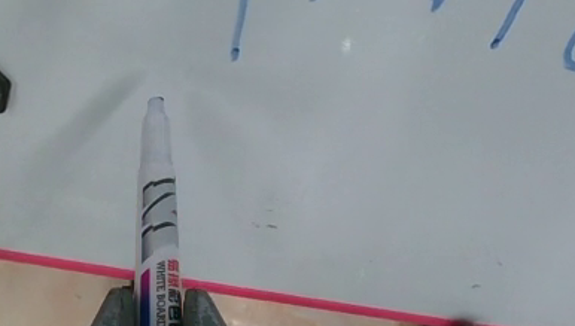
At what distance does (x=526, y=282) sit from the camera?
0.30m

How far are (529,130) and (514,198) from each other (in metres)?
0.03

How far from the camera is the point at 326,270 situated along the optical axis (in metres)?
0.28

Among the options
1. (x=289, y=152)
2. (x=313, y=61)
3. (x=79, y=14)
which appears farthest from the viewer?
(x=289, y=152)

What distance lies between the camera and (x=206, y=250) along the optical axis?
0.879 feet

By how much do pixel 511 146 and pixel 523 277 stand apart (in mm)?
81

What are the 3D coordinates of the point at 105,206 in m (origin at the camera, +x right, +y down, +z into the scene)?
(-0.072, 0.017, 0.246)

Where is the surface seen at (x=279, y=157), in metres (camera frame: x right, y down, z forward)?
(-0.004, -0.002, 0.237)

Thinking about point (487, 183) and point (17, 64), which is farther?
point (487, 183)

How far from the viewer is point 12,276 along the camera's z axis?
0.907ft

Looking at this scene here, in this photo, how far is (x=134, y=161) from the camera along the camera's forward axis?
232mm

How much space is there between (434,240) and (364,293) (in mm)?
43

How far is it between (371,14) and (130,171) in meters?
0.10

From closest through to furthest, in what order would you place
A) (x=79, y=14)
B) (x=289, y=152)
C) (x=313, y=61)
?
(x=79, y=14) → (x=313, y=61) → (x=289, y=152)

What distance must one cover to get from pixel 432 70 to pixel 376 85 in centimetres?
1.8

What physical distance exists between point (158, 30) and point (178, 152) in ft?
0.16

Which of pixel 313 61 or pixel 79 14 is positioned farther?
pixel 313 61

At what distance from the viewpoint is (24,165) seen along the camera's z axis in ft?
0.75

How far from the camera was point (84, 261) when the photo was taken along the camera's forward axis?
267 millimetres

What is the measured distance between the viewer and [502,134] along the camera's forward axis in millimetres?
239

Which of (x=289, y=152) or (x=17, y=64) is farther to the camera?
(x=289, y=152)

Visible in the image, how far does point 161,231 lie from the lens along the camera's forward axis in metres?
0.15

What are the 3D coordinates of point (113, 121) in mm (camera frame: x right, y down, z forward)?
(-60, -14, 218)
